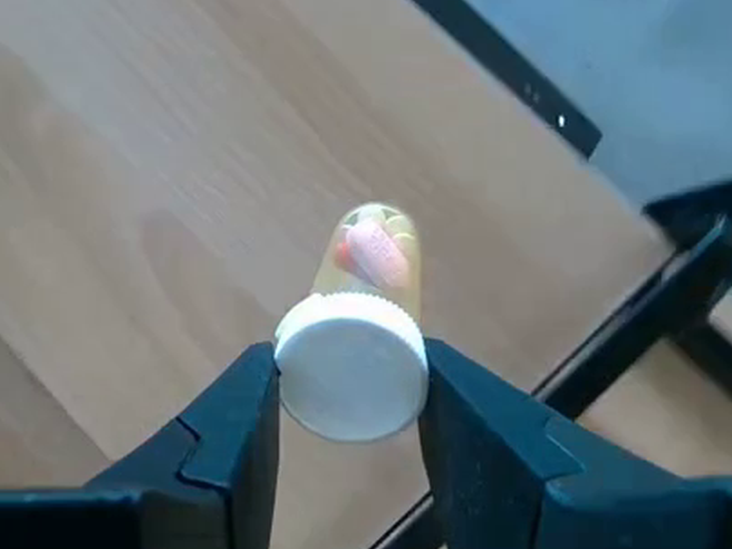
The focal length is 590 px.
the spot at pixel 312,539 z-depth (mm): 208
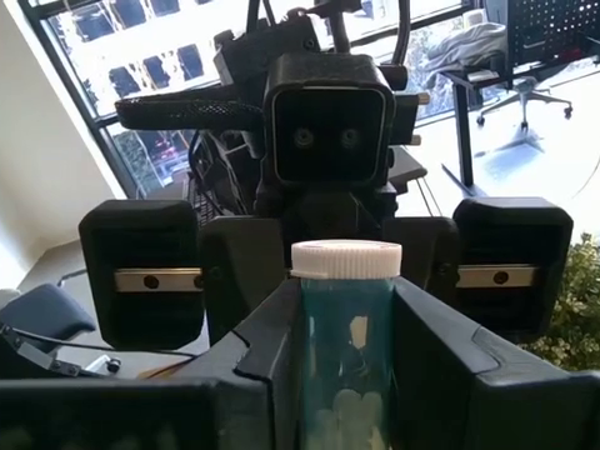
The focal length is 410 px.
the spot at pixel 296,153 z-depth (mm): 166
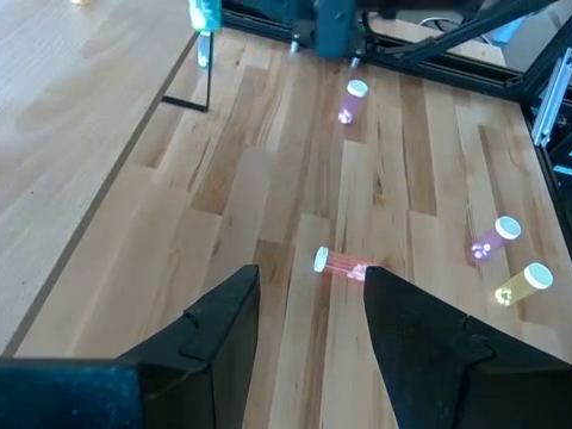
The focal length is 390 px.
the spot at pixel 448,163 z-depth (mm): 561
